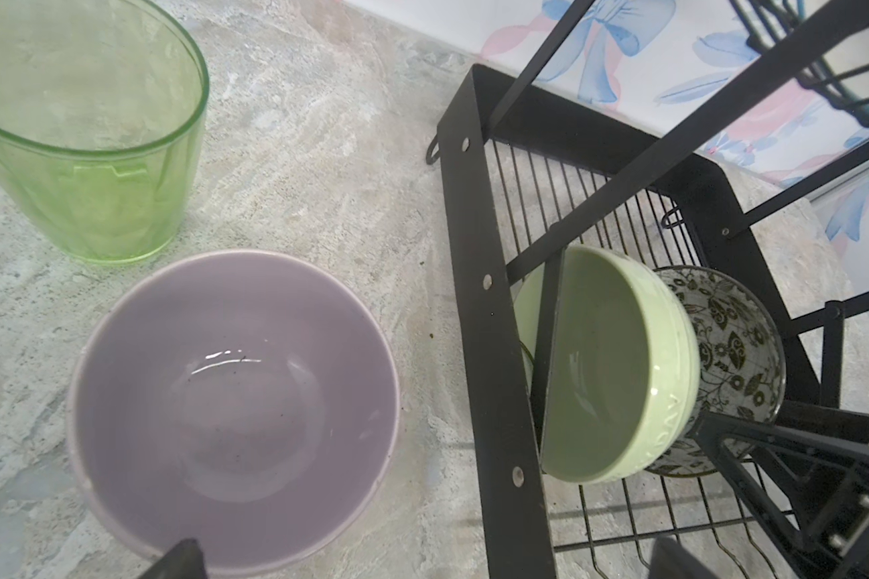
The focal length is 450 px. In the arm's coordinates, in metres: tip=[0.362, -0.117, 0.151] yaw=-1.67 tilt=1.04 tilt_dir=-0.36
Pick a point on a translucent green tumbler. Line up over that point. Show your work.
Translucent green tumbler: at (15, 21)
Where the gripper would land: (295, 575)
Error right in the picture ≈ -0.142 m
Error up in the picture ≈ 0.167 m
Picture right, in the arm's axes = (cos(yaw), sin(yaw)) = (cos(-1.67), sin(-1.67)) = (-0.099, -0.995)
Picture up, in the arm's axes = (-sin(yaw), cos(yaw)) = (0.995, -0.099)
Move = error right * picture right + error up * picture up = -0.142 * (-0.099, -0.995) + 0.167 * (0.995, -0.099) = (0.180, 0.125) m
New position = tip + move = (0.362, -0.117) + (0.180, 0.125) = (0.542, 0.008) m
Length of the move = sqrt(0.180^2 + 0.125^2) = 0.219 m
Lined up to begin with (within 0.02 m)? 0.219 >= 0.02, so no
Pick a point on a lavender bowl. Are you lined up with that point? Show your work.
Lavender bowl: at (234, 395)
Where the gripper would land: (295, 575)
Error right in the picture ≈ -0.041 m
Error up in the picture ≈ 0.069 m
Picture right, in the arm's axes = (cos(yaw), sin(yaw)) = (cos(-1.67), sin(-1.67)) = (-0.099, -0.995)
Picture up, in the arm's axes = (-sin(yaw), cos(yaw)) = (0.995, -0.099)
Move = error right * picture right + error up * picture up = -0.041 * (-0.099, -0.995) + 0.069 * (0.995, -0.099) = (0.073, 0.034) m
New position = tip + move = (0.362, -0.117) + (0.073, 0.034) = (0.435, -0.083) m
Length of the move = sqrt(0.073^2 + 0.034^2) = 0.081 m
Lined up (within 0.02 m)? 0.081 >= 0.02, so no
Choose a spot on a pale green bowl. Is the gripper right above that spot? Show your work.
Pale green bowl: at (640, 387)
Where the gripper would land: (295, 575)
Error right in the picture ≈ 0.122 m
Error up in the picture ≈ 0.066 m
Picture right, in the arm's axes = (cos(yaw), sin(yaw)) = (cos(-1.67), sin(-1.67)) = (-0.099, -0.995)
Picture up, in the arm's axes = (-sin(yaw), cos(yaw)) = (0.995, -0.099)
Move = error right * picture right + error up * picture up = 0.122 * (-0.099, -0.995) + 0.066 * (0.995, -0.099) = (0.054, -0.128) m
New position = tip + move = (0.362, -0.117) + (0.054, -0.128) = (0.416, -0.245) m
Length of the move = sqrt(0.054^2 + (-0.128)^2) = 0.139 m
Lined up (within 0.02 m)? 0.139 >= 0.02, so no
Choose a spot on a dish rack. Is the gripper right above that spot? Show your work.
Dish rack: at (555, 174)
Where the gripper would land: (295, 575)
Error right in the picture ≈ 0.191 m
Error up in the picture ≈ 0.299 m
Picture right, in the arm's axes = (cos(yaw), sin(yaw)) = (cos(-1.67), sin(-1.67)) = (-0.099, -0.995)
Picture up, in the arm's axes = (-sin(yaw), cos(yaw)) = (0.995, -0.099)
Move = error right * picture right + error up * picture up = 0.191 * (-0.099, -0.995) + 0.299 * (0.995, -0.099) = (0.279, -0.220) m
New position = tip + move = (0.362, -0.117) + (0.279, -0.220) = (0.641, -0.337) m
Length of the move = sqrt(0.279^2 + (-0.220)^2) = 0.355 m
Lined up (within 0.02 m)? 0.355 >= 0.02, so no
